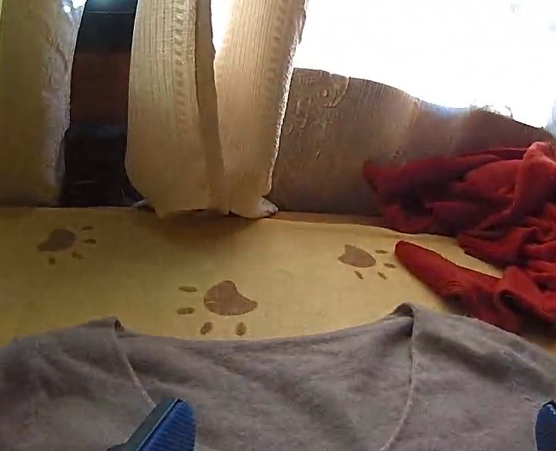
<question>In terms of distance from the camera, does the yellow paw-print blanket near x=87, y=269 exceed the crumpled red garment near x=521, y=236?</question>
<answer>no</answer>
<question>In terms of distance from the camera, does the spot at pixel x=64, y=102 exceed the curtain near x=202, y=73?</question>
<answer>yes</answer>
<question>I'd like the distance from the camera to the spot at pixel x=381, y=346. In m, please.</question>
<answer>0.287m from the camera.</answer>
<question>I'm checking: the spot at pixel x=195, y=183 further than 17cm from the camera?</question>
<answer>yes</answer>
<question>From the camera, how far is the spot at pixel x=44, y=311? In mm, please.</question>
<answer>About 280mm from the camera.</answer>
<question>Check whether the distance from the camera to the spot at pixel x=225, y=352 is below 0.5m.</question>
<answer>yes</answer>
